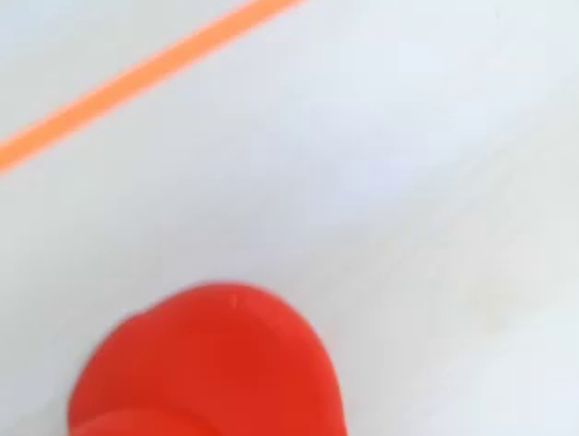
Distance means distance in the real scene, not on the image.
Compute the norm of the vector from the spot at <426, 344> to the spot at <436, 339>. 0.1 in
How far does the spot at <415, 309> sit from the spot at <428, 423>? 1.2 in
How much farther off is the spot at <329, 76> than the spot at <428, 423>? 2.4 in
Between the spot at <382, 374> and the spot at <329, 76>, what's the distance? 3.9 in
Depth to the spot at <426, 344>, please. 6.4 in
What's the z-distance of the spot at <436, 339> from the camera? 6.4 in
